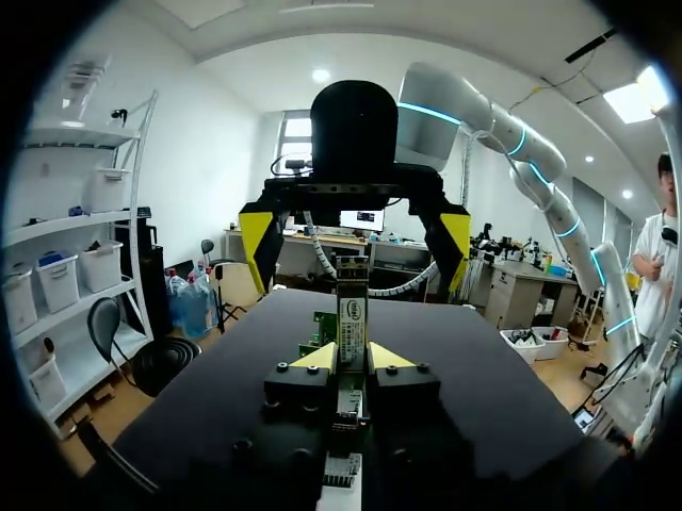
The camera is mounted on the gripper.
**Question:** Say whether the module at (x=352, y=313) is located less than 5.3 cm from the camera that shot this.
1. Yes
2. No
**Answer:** 2

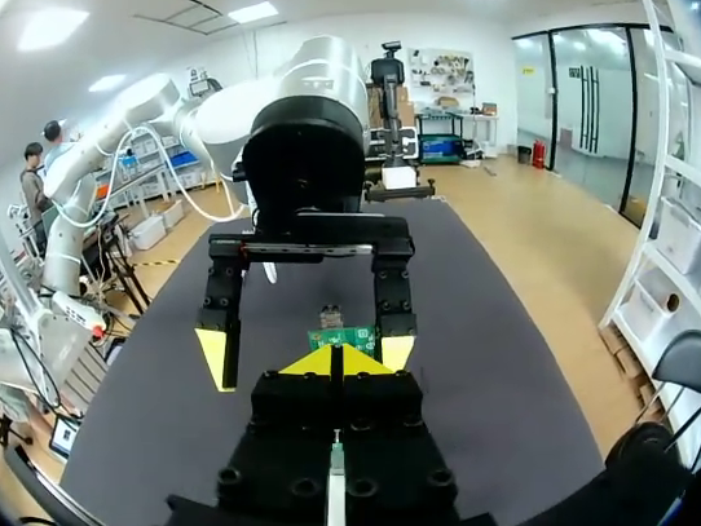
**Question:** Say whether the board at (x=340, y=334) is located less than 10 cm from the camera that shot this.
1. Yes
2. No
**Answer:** 2

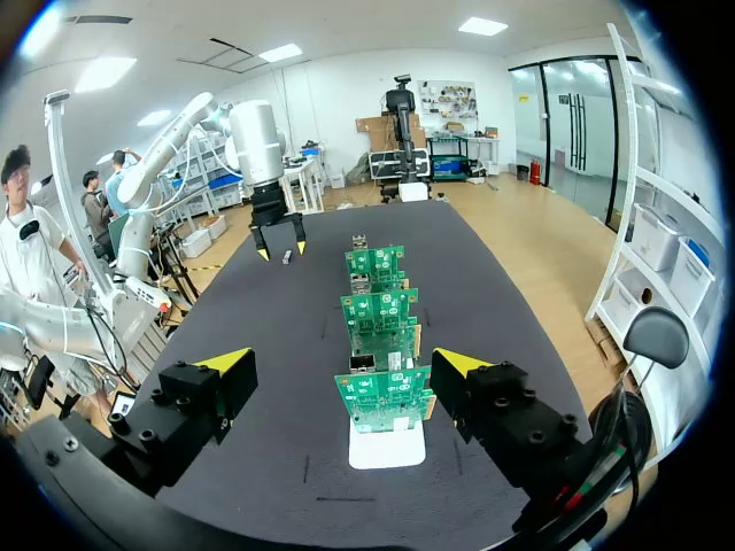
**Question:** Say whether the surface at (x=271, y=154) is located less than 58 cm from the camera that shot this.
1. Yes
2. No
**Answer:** 1

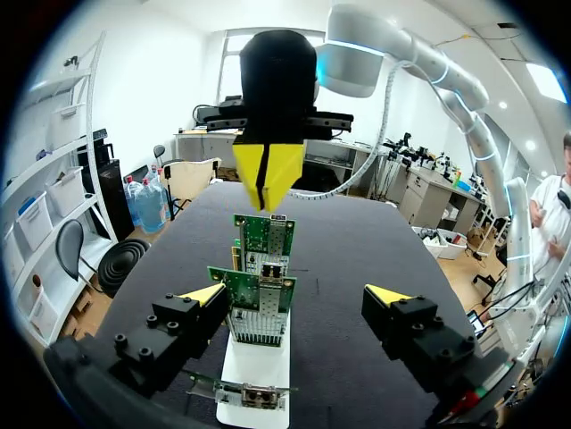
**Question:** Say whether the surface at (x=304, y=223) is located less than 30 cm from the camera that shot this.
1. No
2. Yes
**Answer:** 1

